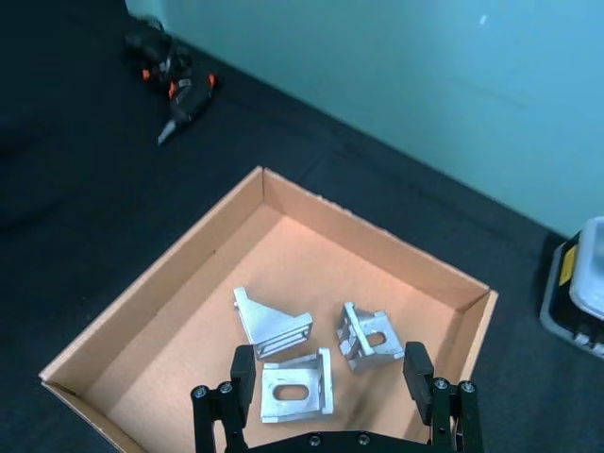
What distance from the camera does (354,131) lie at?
1.319 ft

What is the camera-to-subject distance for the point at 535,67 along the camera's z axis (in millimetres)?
504

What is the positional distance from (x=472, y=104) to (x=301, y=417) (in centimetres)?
55.4

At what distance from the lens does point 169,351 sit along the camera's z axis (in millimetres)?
248

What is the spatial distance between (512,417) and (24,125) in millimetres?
489

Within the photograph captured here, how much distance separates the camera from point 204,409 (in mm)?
128

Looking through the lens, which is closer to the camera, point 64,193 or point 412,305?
point 412,305

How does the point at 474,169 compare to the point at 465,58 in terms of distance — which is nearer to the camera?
the point at 465,58

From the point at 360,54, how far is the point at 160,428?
0.64m

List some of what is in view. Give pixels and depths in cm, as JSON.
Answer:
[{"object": "tan box", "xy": [156, 294], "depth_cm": 25.4}]

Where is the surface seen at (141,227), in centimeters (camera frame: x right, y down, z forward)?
(-13.3, 0.1, 30.8)

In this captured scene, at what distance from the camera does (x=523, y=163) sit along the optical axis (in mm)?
599

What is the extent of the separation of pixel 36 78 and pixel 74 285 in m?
0.28

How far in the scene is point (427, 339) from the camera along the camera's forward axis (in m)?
0.27

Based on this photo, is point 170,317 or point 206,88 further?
point 206,88

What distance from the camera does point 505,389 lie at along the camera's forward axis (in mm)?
256

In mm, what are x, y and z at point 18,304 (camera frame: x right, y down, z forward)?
(-200, 55, 260)

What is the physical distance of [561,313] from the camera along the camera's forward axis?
0.27 meters
